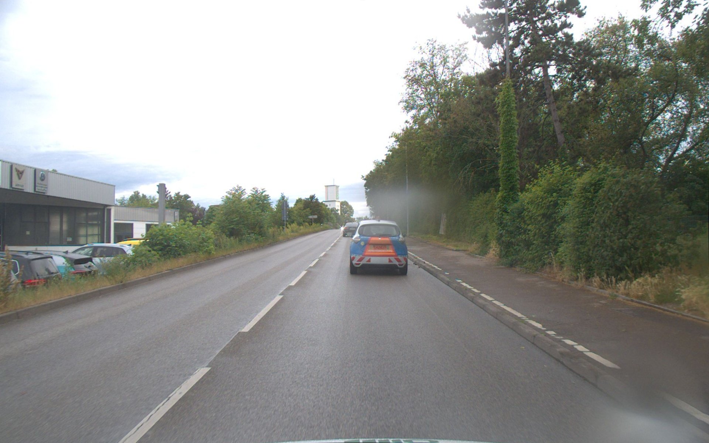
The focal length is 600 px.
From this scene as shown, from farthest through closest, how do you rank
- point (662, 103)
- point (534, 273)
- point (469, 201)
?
point (469, 201)
point (662, 103)
point (534, 273)

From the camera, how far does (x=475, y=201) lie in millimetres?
31851

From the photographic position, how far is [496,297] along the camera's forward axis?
11387 millimetres

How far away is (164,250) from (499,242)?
11.1 metres

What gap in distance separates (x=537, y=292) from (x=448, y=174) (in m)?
27.2

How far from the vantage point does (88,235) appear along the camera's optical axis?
4121 cm

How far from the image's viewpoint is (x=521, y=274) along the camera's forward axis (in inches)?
616

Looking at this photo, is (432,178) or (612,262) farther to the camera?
(432,178)

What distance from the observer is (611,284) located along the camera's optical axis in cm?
1153

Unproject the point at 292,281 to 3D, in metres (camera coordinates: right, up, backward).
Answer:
(-1.74, -1.55, -15.34)

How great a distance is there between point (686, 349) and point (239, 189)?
30.7 m

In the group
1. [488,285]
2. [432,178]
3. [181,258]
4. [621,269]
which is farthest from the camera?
[432,178]

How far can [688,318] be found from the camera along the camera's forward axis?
8281mm

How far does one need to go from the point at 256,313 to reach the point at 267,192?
101 ft

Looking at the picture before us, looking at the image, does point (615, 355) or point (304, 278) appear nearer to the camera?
point (615, 355)

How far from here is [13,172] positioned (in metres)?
31.7

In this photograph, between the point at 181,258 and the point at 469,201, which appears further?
the point at 469,201

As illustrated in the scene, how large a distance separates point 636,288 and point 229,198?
25.1m

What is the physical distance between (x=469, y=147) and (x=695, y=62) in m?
19.7

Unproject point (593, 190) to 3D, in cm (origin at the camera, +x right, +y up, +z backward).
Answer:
(489, 55, -1253)

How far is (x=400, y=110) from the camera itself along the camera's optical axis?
48.9m

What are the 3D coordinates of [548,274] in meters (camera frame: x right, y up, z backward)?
(4.63, -1.33, -14.66)

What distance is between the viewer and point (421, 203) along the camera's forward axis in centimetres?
5944
